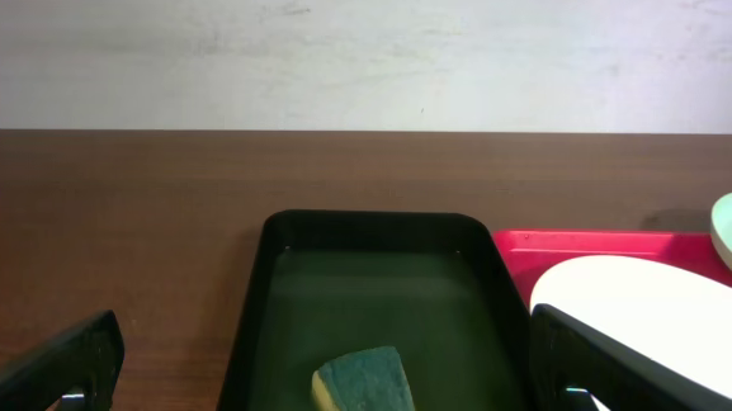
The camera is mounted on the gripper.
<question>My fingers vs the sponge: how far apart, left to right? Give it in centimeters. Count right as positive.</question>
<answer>1.8</answer>
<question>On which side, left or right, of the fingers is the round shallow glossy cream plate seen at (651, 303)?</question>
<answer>right</answer>
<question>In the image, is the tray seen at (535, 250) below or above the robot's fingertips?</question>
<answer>above</answer>
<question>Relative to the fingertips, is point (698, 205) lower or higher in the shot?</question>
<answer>higher</answer>
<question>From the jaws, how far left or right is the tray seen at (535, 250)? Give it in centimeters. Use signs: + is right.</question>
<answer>19.3</answer>
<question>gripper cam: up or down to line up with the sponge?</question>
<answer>down</answer>
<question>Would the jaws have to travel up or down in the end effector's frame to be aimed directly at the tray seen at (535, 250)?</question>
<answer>down</answer>
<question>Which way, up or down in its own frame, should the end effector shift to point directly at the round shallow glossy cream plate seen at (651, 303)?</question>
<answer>down</answer>
